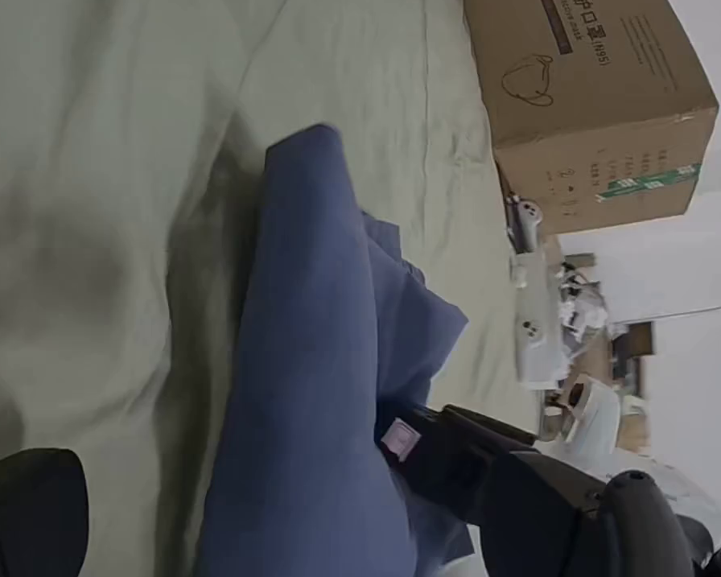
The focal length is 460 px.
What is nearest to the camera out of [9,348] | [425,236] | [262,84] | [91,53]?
[9,348]

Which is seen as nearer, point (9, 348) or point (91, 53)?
point (9, 348)

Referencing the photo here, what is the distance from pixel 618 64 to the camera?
0.79 meters

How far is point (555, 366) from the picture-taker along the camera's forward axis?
90.0 cm

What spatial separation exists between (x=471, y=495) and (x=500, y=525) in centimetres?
14.8

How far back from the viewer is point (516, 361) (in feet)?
2.75

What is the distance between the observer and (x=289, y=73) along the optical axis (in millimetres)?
232

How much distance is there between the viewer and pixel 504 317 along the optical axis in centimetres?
74.0

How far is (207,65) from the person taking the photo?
0.570 ft

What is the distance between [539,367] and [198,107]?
870mm

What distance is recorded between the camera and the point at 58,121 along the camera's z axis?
0.11 metres

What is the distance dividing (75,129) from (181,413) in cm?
10.2

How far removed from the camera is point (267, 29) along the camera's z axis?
21.6cm

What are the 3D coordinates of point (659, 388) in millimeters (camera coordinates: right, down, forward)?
(2001, 686, 2630)

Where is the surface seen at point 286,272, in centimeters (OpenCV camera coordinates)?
(-2.6, -0.6, 15.9)

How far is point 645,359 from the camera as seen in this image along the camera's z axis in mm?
2707

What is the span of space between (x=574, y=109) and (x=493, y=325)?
19.78 inches

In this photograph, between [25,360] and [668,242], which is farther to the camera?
[668,242]

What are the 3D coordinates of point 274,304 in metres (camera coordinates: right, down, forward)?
(-0.029, 0.006, 0.156)

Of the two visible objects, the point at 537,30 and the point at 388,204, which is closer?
the point at 388,204

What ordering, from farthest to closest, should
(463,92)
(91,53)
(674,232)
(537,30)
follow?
(674,232) → (537,30) → (463,92) → (91,53)

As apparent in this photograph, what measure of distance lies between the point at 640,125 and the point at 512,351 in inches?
19.69

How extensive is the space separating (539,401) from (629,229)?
2.04 metres
